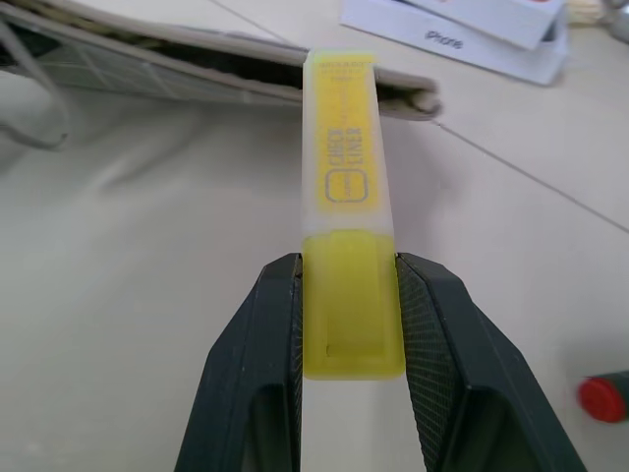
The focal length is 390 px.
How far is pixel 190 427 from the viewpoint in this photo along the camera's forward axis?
55 mm

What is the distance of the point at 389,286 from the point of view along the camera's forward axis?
0.090 metres

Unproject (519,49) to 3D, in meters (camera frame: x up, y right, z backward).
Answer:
(0.144, 0.162, -0.298)

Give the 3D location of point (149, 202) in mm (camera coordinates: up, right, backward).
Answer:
(16, -76, -183)

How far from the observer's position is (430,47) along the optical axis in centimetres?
31.1

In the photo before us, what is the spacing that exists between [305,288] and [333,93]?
70 mm

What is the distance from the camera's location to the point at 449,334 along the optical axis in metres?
0.063

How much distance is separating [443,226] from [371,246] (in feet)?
0.387

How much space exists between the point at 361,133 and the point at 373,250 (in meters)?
0.041

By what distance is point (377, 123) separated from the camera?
0.397ft

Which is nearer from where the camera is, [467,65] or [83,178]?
[83,178]

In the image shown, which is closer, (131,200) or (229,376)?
(229,376)

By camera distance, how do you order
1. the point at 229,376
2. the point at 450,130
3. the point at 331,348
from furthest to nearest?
the point at 450,130 > the point at 331,348 > the point at 229,376

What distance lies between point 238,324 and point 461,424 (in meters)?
0.039

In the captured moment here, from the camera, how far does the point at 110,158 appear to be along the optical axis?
19.5 centimetres

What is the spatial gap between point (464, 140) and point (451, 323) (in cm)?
21.9

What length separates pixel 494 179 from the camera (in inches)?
9.12

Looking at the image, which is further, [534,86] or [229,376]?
[534,86]

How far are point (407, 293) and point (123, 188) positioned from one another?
0.510 feet

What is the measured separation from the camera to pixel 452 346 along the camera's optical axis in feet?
0.202

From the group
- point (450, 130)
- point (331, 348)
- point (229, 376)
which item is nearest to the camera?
point (229, 376)

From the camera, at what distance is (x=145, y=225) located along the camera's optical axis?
0.576 feet

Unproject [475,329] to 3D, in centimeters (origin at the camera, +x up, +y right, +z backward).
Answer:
(-1.6, 2.8, -6.4)
